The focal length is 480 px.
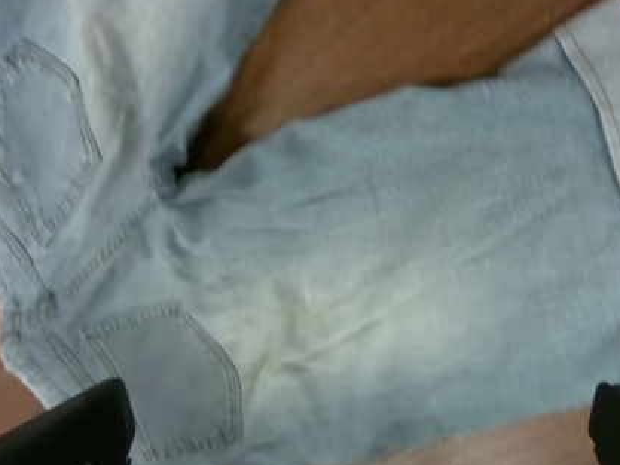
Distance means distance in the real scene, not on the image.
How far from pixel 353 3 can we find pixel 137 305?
283mm

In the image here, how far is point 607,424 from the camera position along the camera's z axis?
84 millimetres

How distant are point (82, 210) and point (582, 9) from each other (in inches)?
14.99

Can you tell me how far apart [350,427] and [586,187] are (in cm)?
22.5

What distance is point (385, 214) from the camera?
297 mm

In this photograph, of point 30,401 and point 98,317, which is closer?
point 98,317

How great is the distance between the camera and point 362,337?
32.2 cm

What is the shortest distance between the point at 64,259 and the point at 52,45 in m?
0.17

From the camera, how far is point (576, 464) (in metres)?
0.28

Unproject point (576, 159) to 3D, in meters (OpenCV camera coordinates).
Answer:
(0.143, -0.039, 0.242)

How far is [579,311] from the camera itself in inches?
10.09

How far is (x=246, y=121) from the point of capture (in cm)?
32.8

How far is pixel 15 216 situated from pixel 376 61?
13.73 inches

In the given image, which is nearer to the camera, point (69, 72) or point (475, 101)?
point (475, 101)

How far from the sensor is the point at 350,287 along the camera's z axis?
0.32 meters

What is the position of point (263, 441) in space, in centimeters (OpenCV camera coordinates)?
(-3.4, 16.1, 37.9)

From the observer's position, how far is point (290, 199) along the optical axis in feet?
1.07

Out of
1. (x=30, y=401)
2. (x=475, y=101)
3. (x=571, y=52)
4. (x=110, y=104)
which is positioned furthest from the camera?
(x=30, y=401)

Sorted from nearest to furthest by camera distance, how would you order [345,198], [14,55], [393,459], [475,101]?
[475,101]
[345,198]
[393,459]
[14,55]

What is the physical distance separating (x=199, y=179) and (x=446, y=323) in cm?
19.7

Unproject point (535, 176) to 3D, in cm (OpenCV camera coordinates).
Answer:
(12.5, -3.1, 25.3)

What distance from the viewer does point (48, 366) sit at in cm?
47.7

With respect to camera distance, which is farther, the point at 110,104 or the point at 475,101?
the point at 110,104
